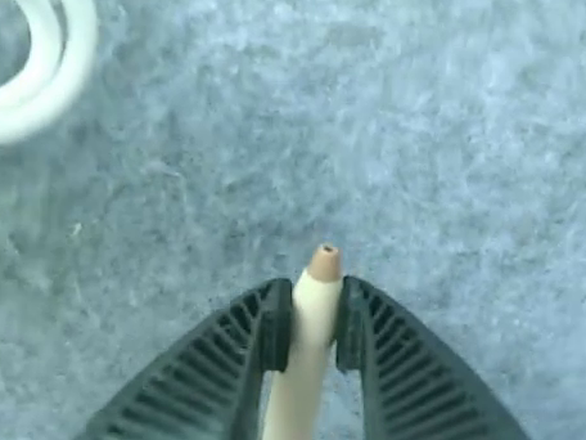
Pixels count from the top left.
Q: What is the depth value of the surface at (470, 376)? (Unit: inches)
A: That's 3.8 inches.
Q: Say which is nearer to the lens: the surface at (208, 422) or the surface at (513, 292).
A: The surface at (208, 422), it seems.
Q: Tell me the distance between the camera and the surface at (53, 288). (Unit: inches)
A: I'd estimate 7.9 inches.
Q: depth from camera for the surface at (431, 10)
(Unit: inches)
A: Close to 5.6 inches.
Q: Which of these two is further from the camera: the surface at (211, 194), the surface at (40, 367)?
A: Farther: the surface at (40, 367)
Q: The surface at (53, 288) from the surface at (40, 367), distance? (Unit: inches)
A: The distance is about 1.2 inches.
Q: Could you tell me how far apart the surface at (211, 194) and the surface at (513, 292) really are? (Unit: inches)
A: Approximately 3.6 inches.
